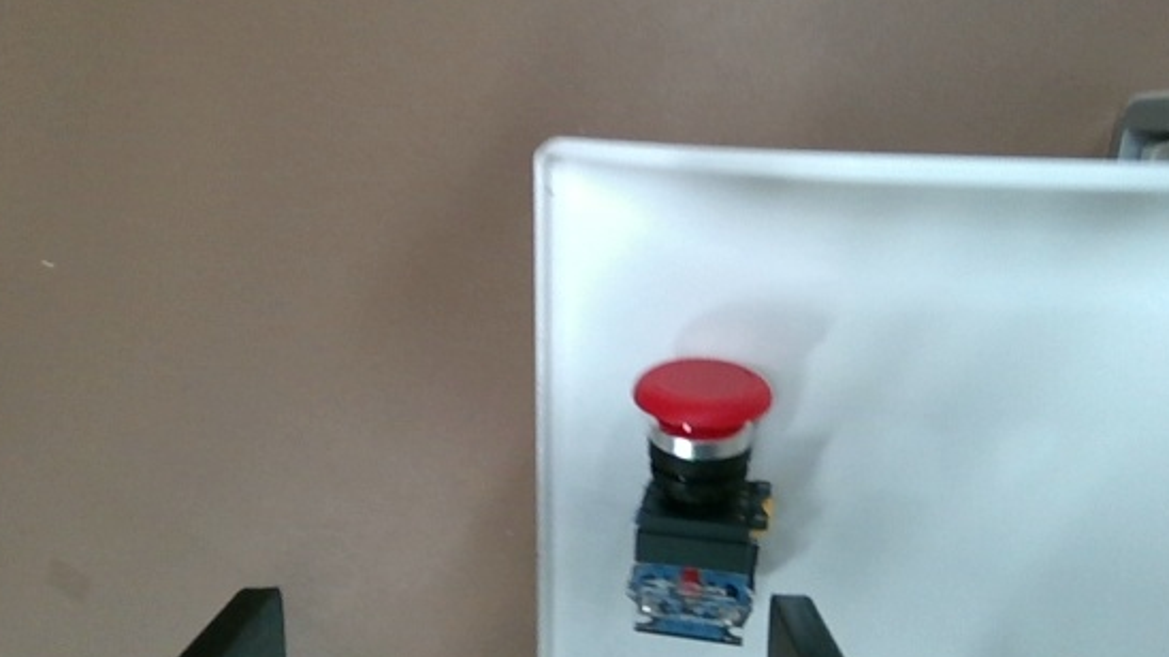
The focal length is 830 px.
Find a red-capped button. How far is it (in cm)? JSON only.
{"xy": [702, 397], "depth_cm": 22.7}
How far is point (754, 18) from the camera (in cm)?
35.7
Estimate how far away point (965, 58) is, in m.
0.34
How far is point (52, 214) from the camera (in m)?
0.47
